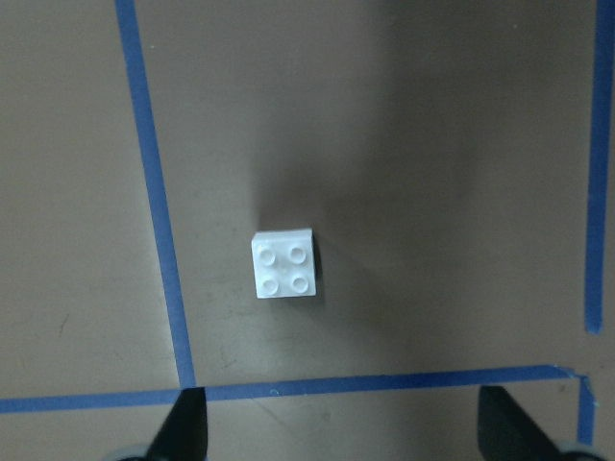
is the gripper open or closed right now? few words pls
Open, fingers apart
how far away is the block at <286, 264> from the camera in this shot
9.2 in
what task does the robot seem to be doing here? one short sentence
It looks like the gripper is approaching a small object on the surface to pick it up.
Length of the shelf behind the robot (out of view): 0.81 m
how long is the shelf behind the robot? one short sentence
The shelf behind the robot is 0.81 m long.
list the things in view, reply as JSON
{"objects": ["white toy brick with four studs", "blue tape lines", "grey-brown surface", "gripper fingers"]}
